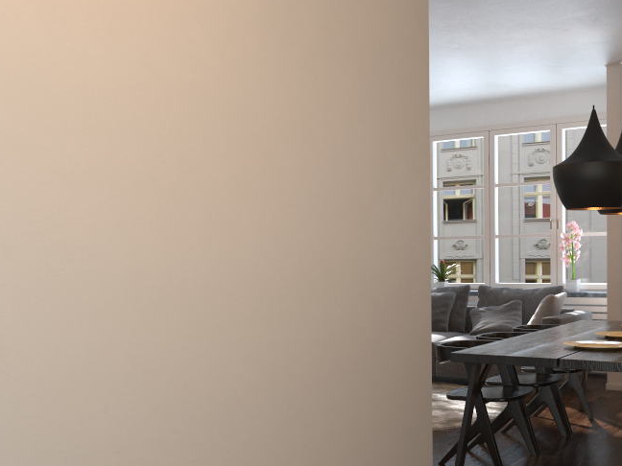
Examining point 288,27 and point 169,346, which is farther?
point 288,27

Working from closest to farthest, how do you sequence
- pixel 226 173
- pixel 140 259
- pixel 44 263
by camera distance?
pixel 44 263 < pixel 140 259 < pixel 226 173

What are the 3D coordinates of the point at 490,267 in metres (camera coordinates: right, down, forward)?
(1.87, 0.37, 8.97)

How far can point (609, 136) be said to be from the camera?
7463 mm

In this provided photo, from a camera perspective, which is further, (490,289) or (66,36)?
(490,289)

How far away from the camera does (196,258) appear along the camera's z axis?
5.87 ft

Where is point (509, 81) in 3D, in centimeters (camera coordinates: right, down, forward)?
(184, -140, 812)

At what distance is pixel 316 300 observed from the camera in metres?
2.19

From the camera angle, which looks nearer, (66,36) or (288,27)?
(66,36)

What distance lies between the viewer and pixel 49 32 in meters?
1.47

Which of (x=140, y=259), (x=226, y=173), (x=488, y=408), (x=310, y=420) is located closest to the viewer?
(x=140, y=259)

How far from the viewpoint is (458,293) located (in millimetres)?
8510

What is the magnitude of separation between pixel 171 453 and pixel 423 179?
1.39 metres

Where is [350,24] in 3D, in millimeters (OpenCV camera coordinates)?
(108, -572, 2379)

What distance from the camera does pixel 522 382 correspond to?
204 inches

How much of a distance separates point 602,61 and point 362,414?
583 cm

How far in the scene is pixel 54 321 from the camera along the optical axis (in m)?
1.45

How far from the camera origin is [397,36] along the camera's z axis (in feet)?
8.61

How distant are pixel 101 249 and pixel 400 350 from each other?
4.19 feet

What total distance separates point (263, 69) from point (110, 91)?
1.69ft

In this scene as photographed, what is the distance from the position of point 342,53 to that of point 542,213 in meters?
62.8

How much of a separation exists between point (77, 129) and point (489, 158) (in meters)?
7.85

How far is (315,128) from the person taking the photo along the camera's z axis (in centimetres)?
221
